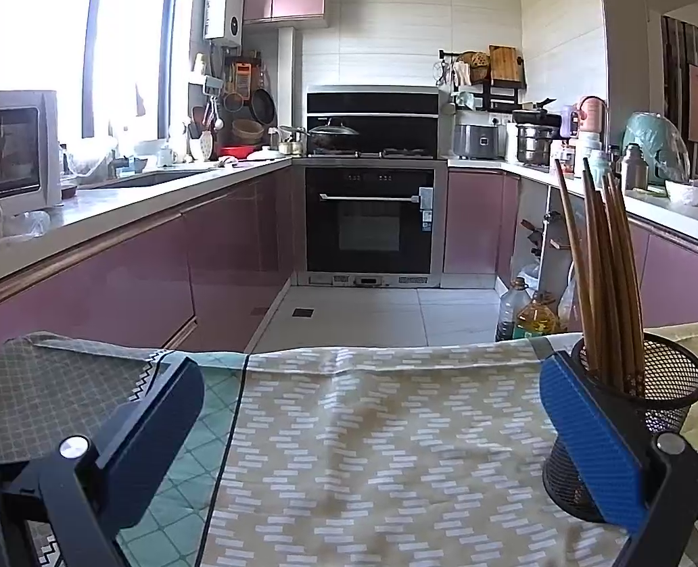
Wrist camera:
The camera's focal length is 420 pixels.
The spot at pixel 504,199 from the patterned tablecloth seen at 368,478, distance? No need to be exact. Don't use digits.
eight feet

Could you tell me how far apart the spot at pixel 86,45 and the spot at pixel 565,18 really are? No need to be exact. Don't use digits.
eight feet

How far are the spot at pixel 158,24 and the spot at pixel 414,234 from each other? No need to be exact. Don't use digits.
seven feet

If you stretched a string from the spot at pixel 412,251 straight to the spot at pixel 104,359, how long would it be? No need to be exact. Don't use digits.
seven feet

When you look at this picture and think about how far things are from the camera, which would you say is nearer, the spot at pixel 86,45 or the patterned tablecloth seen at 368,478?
the patterned tablecloth seen at 368,478

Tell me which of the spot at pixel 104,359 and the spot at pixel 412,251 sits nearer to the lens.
the spot at pixel 104,359

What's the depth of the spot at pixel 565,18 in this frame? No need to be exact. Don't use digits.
six feet

